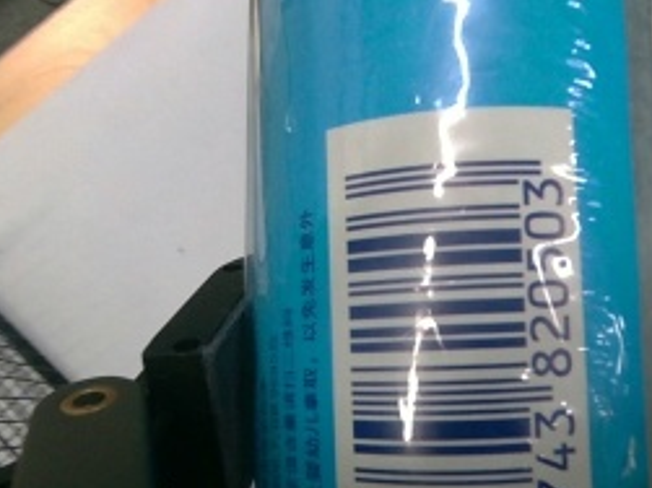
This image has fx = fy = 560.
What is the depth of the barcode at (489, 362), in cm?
6.6
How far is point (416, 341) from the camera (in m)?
0.065
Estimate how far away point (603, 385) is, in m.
0.066
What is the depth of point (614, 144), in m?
0.069
